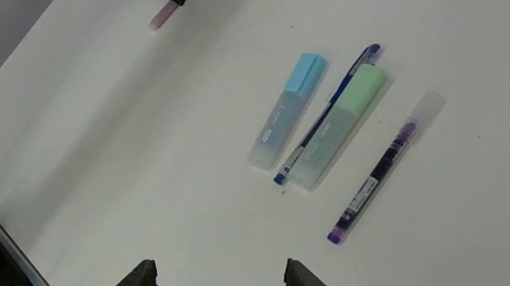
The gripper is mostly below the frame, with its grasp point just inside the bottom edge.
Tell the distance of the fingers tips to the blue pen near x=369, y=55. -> 32.2 cm
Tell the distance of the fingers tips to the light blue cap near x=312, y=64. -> 31.5 cm
